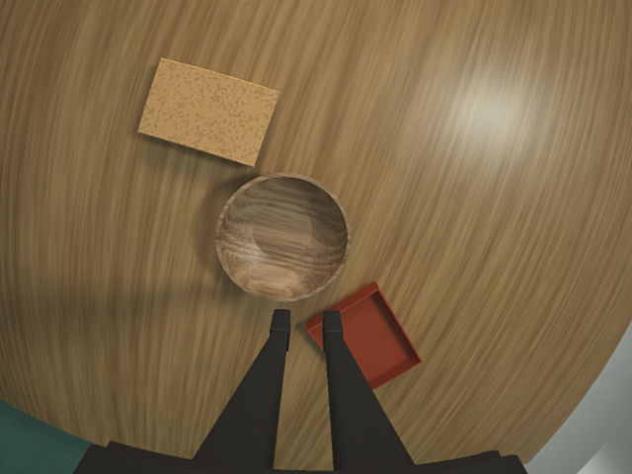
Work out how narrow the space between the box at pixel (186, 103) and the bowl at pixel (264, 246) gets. 0.3 inches.
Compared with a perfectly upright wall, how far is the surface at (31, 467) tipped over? 0°.
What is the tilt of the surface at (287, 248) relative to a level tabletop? 0°.
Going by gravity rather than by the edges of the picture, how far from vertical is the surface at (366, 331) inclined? 90°.
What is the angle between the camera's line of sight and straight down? 20°.
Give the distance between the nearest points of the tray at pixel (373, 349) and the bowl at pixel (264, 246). 1.3 inches.
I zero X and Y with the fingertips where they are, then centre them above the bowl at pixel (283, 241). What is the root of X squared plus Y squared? 1.4 inches.
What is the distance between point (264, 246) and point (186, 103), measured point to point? 4.4 inches.
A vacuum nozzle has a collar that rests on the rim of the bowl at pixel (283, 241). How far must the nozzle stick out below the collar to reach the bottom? 0.9 inches.
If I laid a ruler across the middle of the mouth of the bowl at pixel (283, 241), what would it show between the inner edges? 3.3 inches.
